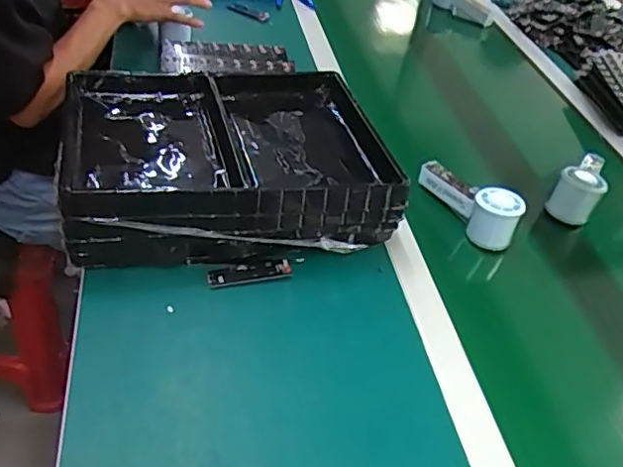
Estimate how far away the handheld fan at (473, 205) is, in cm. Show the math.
Edges: (419, 173), (523, 214)
Actual span ≈ 14.3 cm
Apparent span = sqrt((523 - 419)^2 + (214 - 173)^2) = 112 px
Focal length ≈ 610 px
Depth = focal length * actual span / apparent span = 610 * 14.3 / 112 = 77.9 cm
